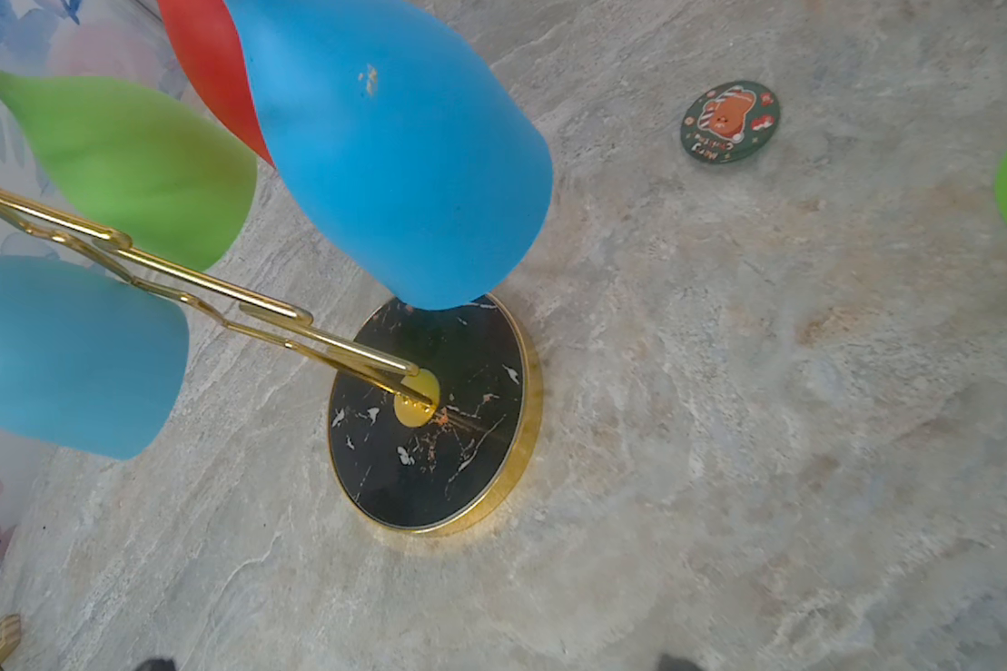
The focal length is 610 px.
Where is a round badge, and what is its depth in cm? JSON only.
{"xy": [736, 112], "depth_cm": 33.8}
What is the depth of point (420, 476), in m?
0.369
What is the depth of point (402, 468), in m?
0.379
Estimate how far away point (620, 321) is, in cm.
34.6
